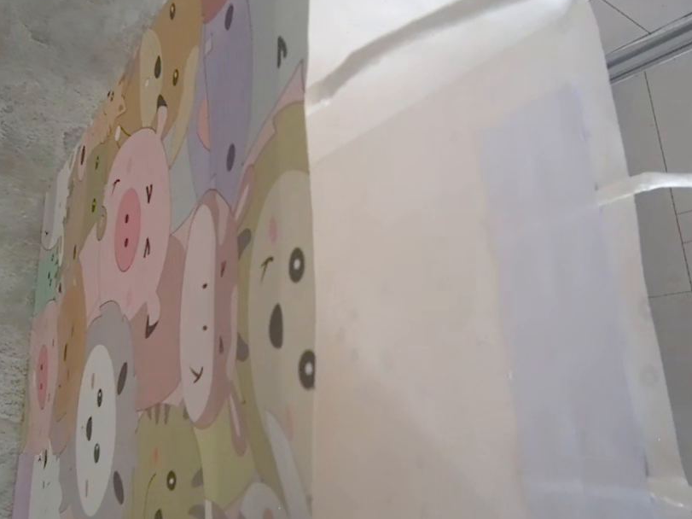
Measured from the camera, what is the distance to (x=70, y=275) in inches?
9.60

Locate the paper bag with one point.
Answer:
(424, 222)

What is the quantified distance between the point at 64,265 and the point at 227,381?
182 millimetres

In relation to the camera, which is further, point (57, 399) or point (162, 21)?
point (57, 399)

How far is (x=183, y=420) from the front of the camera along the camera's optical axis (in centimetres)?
13.3

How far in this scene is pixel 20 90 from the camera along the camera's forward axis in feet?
1.06

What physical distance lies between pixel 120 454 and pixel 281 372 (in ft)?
0.34

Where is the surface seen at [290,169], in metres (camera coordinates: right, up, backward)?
(-0.010, 0.015, -0.101)

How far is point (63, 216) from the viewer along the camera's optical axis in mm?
272

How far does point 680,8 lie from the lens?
0.81 meters

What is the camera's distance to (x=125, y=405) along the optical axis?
173 mm

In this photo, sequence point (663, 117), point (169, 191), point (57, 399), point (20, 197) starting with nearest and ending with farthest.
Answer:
point (169, 191), point (57, 399), point (20, 197), point (663, 117)

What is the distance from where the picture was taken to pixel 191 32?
163 mm

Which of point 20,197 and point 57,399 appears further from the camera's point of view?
point 20,197

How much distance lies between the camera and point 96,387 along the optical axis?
0.20 metres

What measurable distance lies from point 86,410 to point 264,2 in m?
0.16

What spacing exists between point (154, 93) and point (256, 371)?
4.76 inches

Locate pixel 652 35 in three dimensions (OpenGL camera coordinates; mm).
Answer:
(439, 305, -869)
